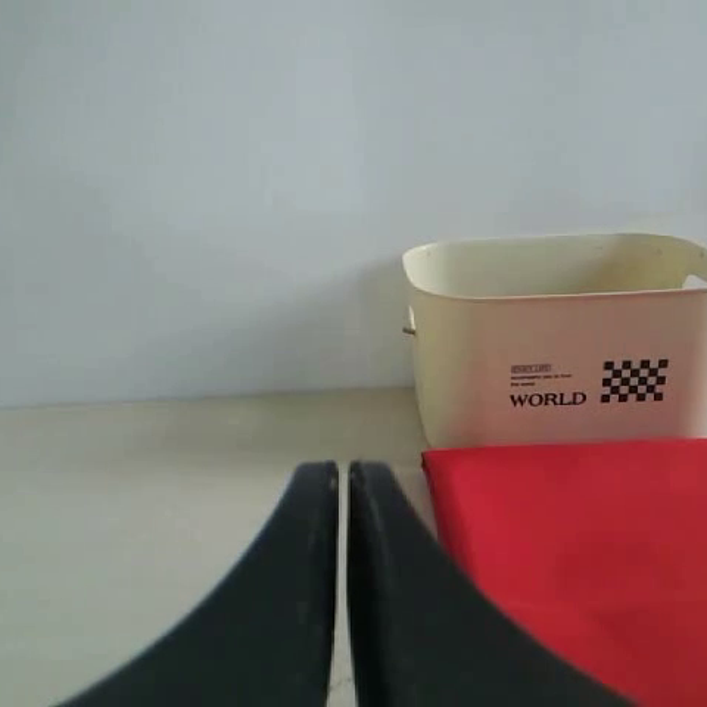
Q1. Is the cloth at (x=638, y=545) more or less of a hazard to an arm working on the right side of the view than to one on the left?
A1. More.

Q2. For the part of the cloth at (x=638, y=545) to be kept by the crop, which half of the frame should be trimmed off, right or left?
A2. Left.

